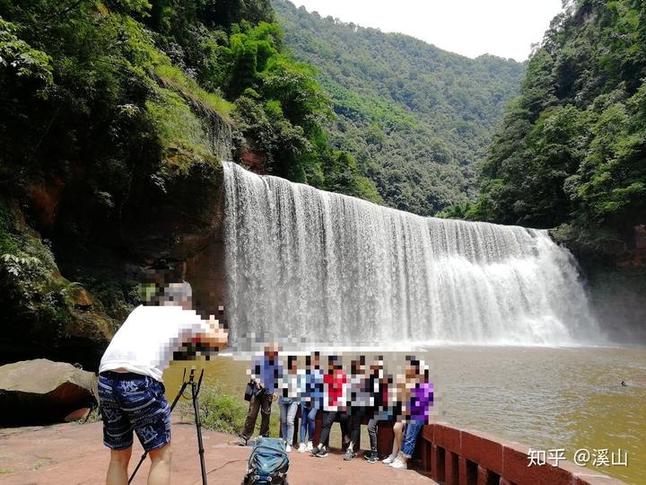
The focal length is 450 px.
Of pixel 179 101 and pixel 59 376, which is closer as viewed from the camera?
pixel 59 376

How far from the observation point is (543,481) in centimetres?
256

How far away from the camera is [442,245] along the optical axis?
21.7 m

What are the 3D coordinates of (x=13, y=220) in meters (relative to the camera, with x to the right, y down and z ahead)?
(-5.59, -0.40, 8.09)

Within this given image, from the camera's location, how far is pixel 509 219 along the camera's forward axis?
3169 cm

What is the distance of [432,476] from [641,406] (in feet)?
17.2

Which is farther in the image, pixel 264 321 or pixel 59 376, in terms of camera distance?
pixel 264 321

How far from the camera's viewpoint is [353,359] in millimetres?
4465

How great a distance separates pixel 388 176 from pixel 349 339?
42904 mm

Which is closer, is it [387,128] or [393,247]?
[393,247]

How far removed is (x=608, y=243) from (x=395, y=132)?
56.9 metres

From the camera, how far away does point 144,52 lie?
1055 centimetres

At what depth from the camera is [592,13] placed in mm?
38344

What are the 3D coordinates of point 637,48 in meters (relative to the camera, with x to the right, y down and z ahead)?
(18.72, -11.51, 26.62)

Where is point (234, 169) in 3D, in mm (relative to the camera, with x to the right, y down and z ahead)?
(-2933, -2427, 14844)

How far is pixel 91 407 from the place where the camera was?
583 cm

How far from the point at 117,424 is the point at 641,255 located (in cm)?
2620

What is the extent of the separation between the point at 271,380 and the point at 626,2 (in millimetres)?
36955

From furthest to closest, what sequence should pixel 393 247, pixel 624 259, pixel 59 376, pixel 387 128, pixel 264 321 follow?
pixel 387 128, pixel 624 259, pixel 393 247, pixel 264 321, pixel 59 376

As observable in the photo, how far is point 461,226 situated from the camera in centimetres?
2255

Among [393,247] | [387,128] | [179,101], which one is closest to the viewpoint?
[179,101]

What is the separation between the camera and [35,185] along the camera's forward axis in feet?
29.3

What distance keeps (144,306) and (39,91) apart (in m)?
7.52
